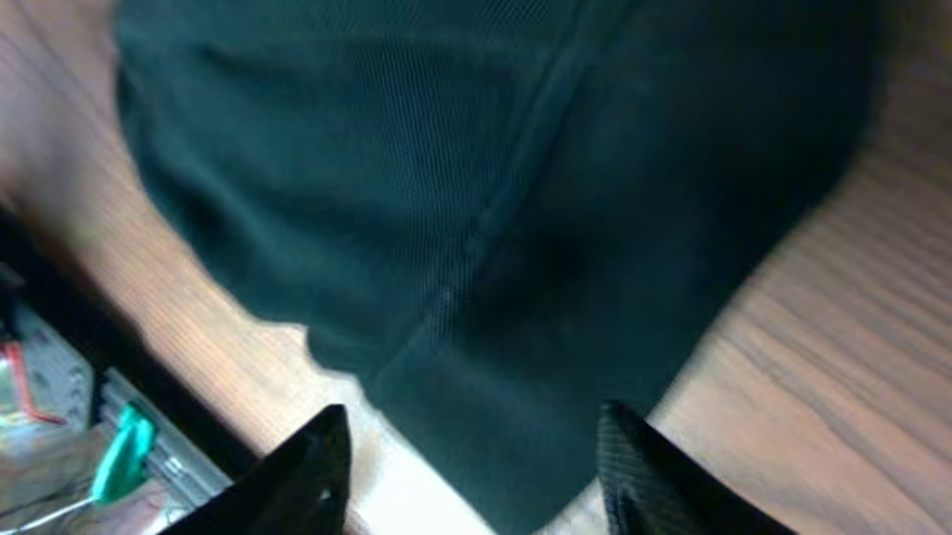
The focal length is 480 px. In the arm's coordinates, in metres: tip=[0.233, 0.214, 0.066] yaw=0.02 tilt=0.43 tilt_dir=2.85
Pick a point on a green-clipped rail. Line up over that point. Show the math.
Green-clipped rail: at (125, 455)
Where the gripper would land: (567, 304)
Gap right in the picture ≈ -0.251 m
Gap up in the picture ≈ -0.131 m
Picture right, in the arm's axes = (cos(yaw), sin(yaw)) = (cos(0.02), sin(0.02)) = (1.000, 0.020)
Picture up, in the arm's axes = (-sin(yaw), cos(yaw)) = (-0.020, 1.000)
Move = gap right * picture right + gap up * picture up = -0.251 * (1.000, 0.020) + (-0.131) * (-0.020, 1.000) = (-0.248, -0.136) m
New position = tip + move = (0.233, 0.214) + (-0.248, -0.136) = (-0.015, 0.078) m
Length of the move = sqrt((-0.248)^2 + (-0.136)^2) = 0.283 m
Already lined up (within 0.02 m)? 0.283 >= 0.02, so no
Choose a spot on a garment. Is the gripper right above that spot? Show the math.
Garment: at (491, 179)
Where the gripper would land: (567, 304)
Gap right in the picture ≈ -0.027 m
Gap up in the picture ≈ 0.042 m
Picture right, in the arm's axes = (cos(yaw), sin(yaw)) = (cos(0.02), sin(0.02)) = (1.000, 0.020)
Picture up, in the arm's axes = (-sin(yaw), cos(yaw)) = (-0.020, 1.000)
Move = gap right * picture right + gap up * picture up = -0.027 * (1.000, 0.020) + 0.042 * (-0.020, 1.000) = (-0.028, 0.041) m
New position = tip + move = (0.233, 0.214) + (-0.028, 0.041) = (0.205, 0.255) m
Length of the move = sqrt((-0.028)^2 + 0.041^2) = 0.050 m
Lined up (within 0.02 m)? 0.050 >= 0.02, so no
